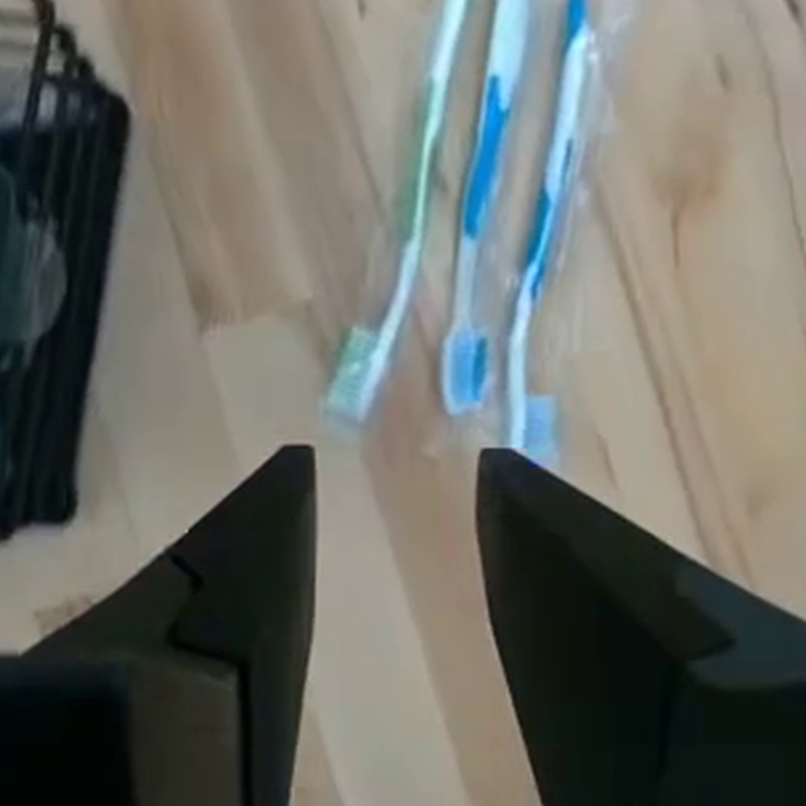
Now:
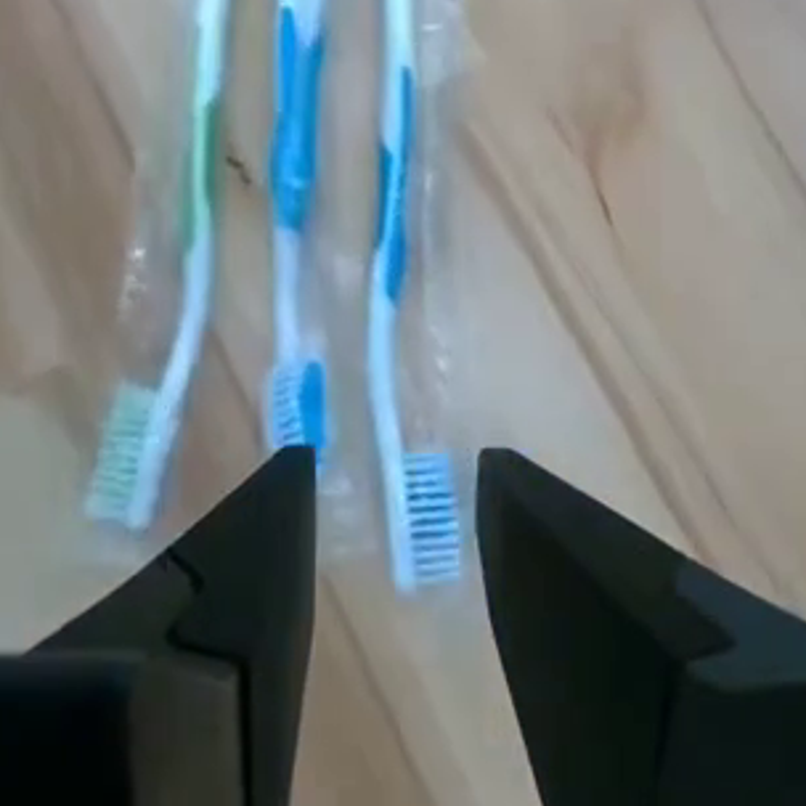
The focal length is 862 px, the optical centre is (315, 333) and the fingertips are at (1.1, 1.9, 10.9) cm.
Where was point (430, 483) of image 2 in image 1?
[538, 421]
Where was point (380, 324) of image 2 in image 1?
[523, 318]
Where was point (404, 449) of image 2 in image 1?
[526, 399]
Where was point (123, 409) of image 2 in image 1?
[354, 344]
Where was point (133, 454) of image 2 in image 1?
[360, 373]
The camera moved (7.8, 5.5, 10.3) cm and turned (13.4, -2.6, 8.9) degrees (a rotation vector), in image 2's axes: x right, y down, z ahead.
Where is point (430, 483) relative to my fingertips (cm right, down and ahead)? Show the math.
In image 1: (538, 421)
Lens distortion: small
Without the rotation = (538, 421) rotated by (-13.4, 2.6, -8.9) degrees = (620, 593)
Parallax in x = 620 − 430 = 190 px
Pixels from centre = 620 − 315 = 305 px
Depth = (focal length × move right − pixels from centre × move ahead) ÷ parallax = (862 × 7.8 − 305 × 10.3) ÷ 190 = (6723.6 − 3141.5) ÷ 190 = 3582.1 ÷ 190 = 18.9 cm
Right of the camera = (x − centre x) × depth ÷ focal length = (430 − 315) × 18.9 ÷ 862 = 2.5 cm
Down from the camera = (y − centre y) × depth ÷ focal length = (483 − 333) × 18.9 ÷ 862 = 3.3 cm
From the fingertips = (right, down, depth) − fingertips = (2.5, 3.3, 18.9) − (1.1, 1.9, 10.9) = (1.4, 1.4, 8.0) cm
Between the fingers? no
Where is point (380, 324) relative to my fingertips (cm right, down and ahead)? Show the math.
In image 1: (523, 318)
Lens distortion: small
Without the rotation = (523, 318) rotated by (-13.4, 2.6, -8.9) degrees = (580, 486)
Parallax in x = 580 − 380 = 200 px
Pixels from centre = 580 − 315 = 265 px
Depth = (focal length × move right − pixels from centre × move ahead) ÷ parallax = (862 × 7.8 − 265 × 10.3) ÷ 200 = (6723.6 − 2729.5) ÷ 200 = 3994.1 ÷ 200 = 20.0 cm
Right of the camera = (x − centre x) × depth ÷ focal length = (380 − 315) × 20.0 ÷ 862 = 1.5 cm
Down from the camera = (y − centre y) × depth ÷ focal length = (324 − 333) × 20.0 ÷ 862 = -0.2 cm
From the fingertips = (right, down, depth) − fingertips = (1.5, -0.2, 20.0) − (1.1, 1.9, 10.9) = (0.4, -2.1, 9.1) cm
Between the fingers? no
